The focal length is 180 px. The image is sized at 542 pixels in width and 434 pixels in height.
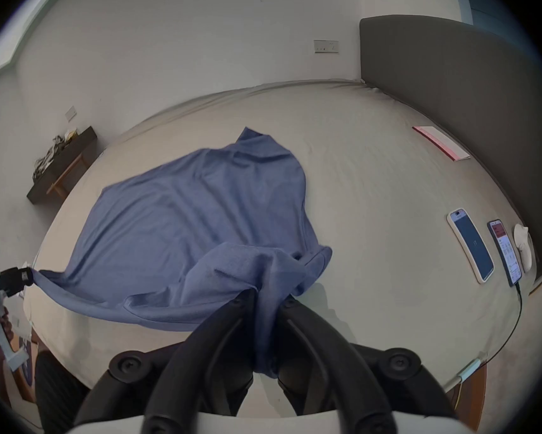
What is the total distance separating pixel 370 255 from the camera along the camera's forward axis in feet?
0.770

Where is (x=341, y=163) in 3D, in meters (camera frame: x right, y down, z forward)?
(0.156, -0.117, 0.368)

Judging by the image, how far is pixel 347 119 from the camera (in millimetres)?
514

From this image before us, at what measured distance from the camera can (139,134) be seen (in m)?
0.836

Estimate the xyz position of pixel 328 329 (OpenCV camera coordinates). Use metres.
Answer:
(0.025, 0.048, 0.065)

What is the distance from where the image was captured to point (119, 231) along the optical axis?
329 mm

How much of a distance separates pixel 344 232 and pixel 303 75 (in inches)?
48.81

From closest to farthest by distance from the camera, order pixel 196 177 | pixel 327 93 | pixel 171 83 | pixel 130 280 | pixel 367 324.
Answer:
pixel 367 324 → pixel 130 280 → pixel 196 177 → pixel 327 93 → pixel 171 83

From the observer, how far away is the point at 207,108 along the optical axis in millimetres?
810

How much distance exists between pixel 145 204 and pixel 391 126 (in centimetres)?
77.7

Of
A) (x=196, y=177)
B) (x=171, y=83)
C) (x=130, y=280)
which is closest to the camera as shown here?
(x=130, y=280)

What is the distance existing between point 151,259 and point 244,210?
0.195m

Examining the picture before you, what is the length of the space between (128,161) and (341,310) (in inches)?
35.07

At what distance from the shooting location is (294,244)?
263 millimetres

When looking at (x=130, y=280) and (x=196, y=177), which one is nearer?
(x=130, y=280)

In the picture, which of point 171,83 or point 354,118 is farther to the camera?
point 171,83

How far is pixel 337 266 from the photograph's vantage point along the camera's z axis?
23.3 cm

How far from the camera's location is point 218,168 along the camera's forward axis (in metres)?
0.386

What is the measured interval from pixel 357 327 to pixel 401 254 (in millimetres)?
129

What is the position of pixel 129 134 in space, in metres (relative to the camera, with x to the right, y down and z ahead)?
(-1.021, -0.603, 0.945)

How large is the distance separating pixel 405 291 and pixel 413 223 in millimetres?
128

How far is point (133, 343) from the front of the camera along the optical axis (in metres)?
0.179

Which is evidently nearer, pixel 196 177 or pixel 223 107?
pixel 196 177
